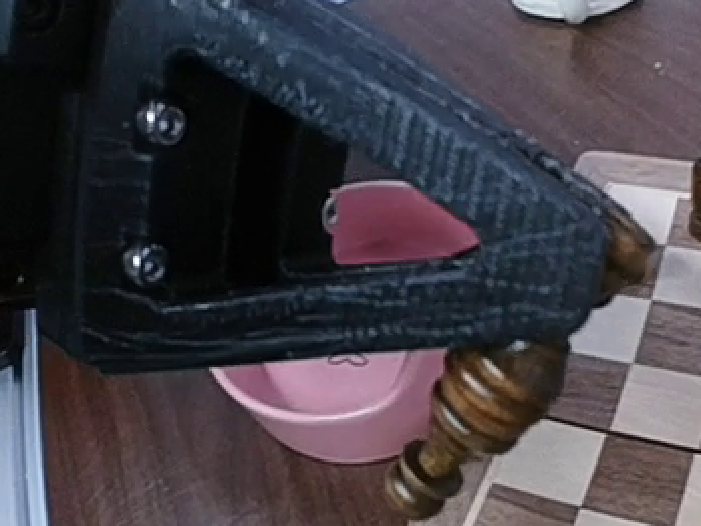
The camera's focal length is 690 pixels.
Input: Between the spot at (93, 31) and the spot at (526, 63), which is at greater depth?
Output: the spot at (526, 63)
Input: depth of the spot at (103, 123)
Report lengths in inches.
Output: 3.6 in
Input: So how far away from us is the spot at (83, 158) in this picture in inches?
Output: 3.7 in
Input: The spot at (550, 186) is how far from the camera in inches?
Output: 3.1 in
Input: What's the distance to the spot at (65, 283) from the camera position in inches?
Output: 4.0 in
